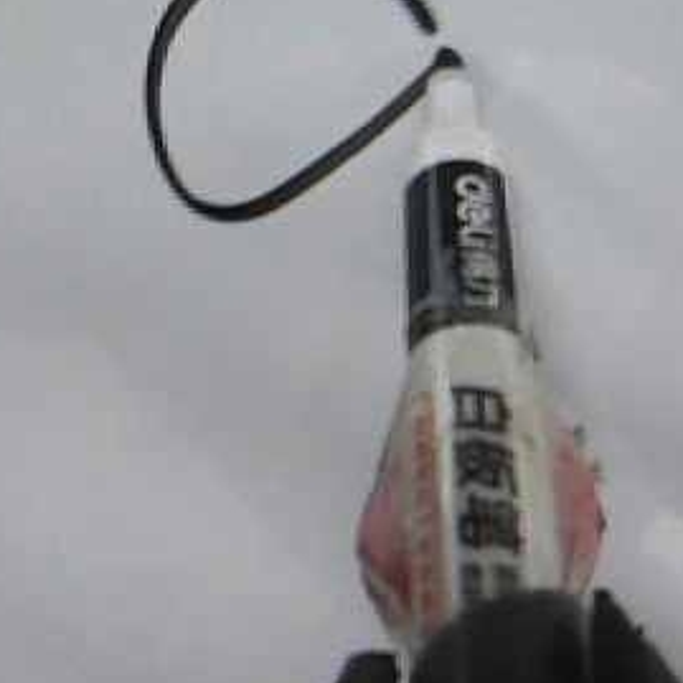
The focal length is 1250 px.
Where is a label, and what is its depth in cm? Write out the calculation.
Location: (460, 260)
Opposite edges: (407, 253), (511, 250)
Size in pixels = √((511 − 407)² + (253 − 250)²) = 104 px
True size ≈ 1.3 cm
Distance = focal length × true size / size in pixels = 1250 × 1.3 / 104 = 15.6 cm
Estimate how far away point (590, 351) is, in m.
0.198
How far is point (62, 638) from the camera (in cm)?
29.2
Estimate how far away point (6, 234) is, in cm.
24.3
